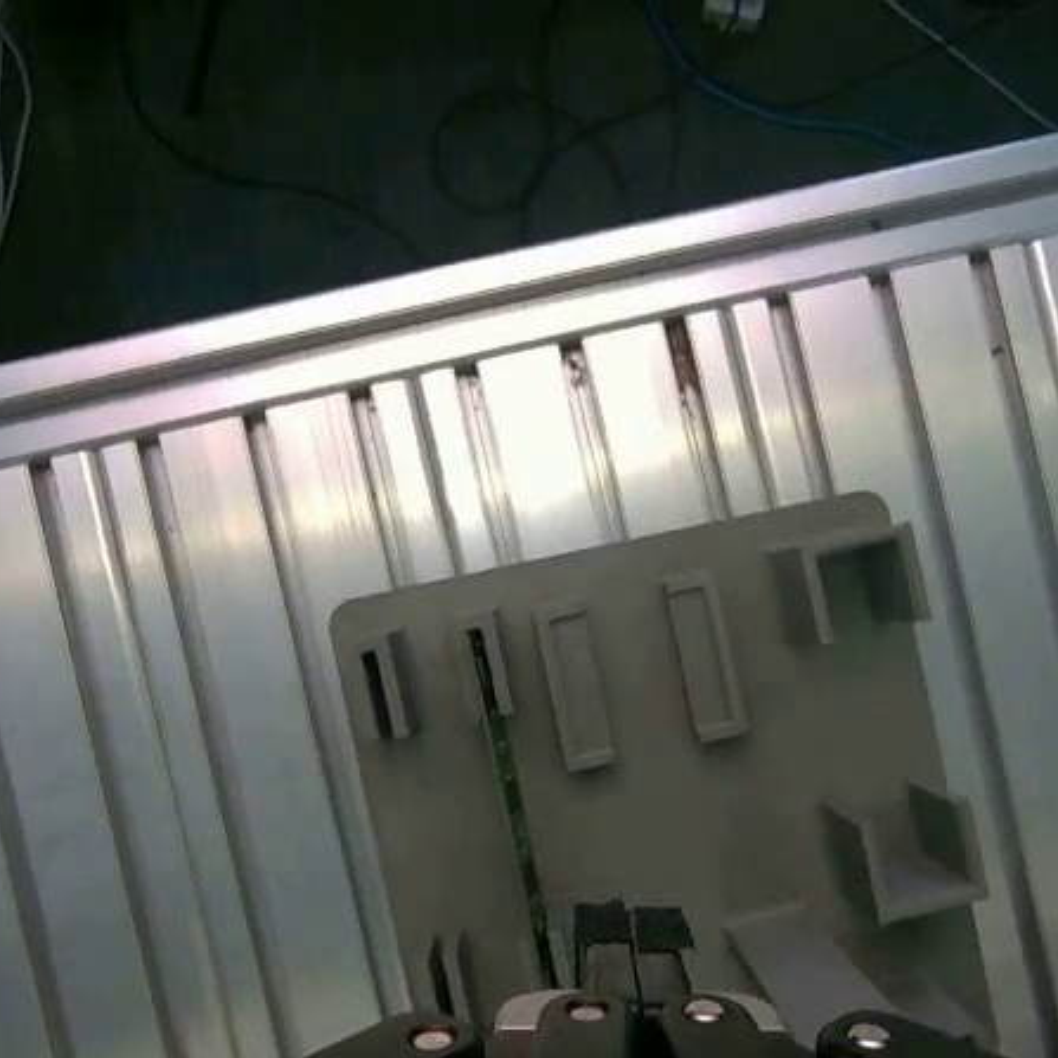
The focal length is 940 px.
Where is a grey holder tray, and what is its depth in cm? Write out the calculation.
Pixel: (713, 708)
Endpoints: (387, 876), (938, 760)
Size in the image = sqrt((938 - 387)^2 + (876 - 760)^2) = 563 px
Real size: about 20.3 cm
Distance = focal length * real size / size in the image = 940 * 20.3 / 563 = 33.9 cm
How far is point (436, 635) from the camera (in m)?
0.335
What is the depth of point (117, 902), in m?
0.338
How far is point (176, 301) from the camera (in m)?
1.138
